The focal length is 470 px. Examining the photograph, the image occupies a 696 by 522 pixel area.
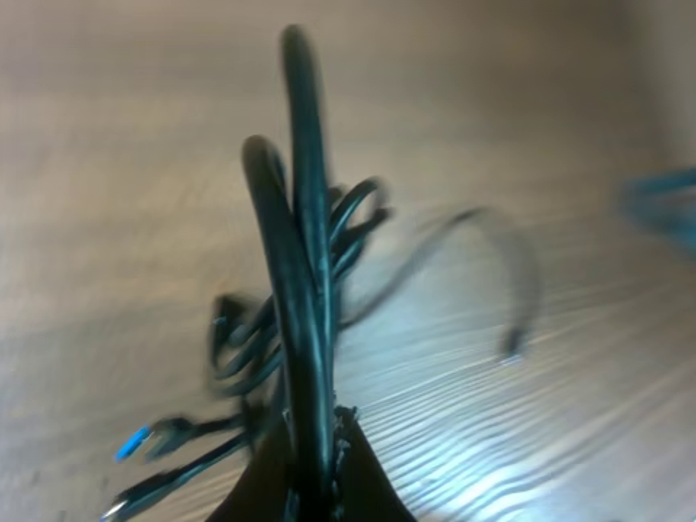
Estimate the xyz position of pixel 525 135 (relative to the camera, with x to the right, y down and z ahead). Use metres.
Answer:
(0.203, -0.144, 0.551)

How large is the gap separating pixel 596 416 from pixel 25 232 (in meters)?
0.574

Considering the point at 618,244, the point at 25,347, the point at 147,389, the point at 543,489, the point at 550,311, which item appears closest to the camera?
the point at 25,347

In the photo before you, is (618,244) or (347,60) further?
(618,244)

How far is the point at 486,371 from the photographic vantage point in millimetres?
458

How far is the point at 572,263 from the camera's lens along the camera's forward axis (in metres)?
0.557

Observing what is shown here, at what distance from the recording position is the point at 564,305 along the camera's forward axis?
1.764ft

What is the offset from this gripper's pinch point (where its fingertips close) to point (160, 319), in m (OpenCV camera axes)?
(-0.119, 0.005, 0.212)

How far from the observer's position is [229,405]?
1.060ft

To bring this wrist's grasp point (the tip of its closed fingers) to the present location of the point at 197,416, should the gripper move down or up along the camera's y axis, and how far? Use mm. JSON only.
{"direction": "down", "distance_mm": 71}

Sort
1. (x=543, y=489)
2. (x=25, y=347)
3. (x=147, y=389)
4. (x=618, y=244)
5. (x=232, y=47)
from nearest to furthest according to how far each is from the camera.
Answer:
(x=25, y=347) < (x=147, y=389) < (x=232, y=47) < (x=543, y=489) < (x=618, y=244)

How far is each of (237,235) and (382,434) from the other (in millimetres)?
198

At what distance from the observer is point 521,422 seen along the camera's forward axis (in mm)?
472

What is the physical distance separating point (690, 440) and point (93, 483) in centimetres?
70.4

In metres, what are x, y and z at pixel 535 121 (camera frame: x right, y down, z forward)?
(0.220, -0.165, 0.566)

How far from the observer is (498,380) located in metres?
0.464

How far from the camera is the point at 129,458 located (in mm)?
284

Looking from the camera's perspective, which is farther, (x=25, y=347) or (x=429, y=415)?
(x=429, y=415)

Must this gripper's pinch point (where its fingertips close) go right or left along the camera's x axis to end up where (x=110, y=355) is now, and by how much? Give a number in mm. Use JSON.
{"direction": "left", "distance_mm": 143}

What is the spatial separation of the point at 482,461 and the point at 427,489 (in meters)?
0.068

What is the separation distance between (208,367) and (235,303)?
49 millimetres

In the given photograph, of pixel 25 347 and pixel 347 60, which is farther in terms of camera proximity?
pixel 347 60

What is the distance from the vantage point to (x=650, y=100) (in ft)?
2.375

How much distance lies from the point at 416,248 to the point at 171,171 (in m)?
0.223

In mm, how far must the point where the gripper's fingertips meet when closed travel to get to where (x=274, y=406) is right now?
262

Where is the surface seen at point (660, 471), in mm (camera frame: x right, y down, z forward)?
(376, 255, 585)

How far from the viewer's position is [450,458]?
0.418 meters
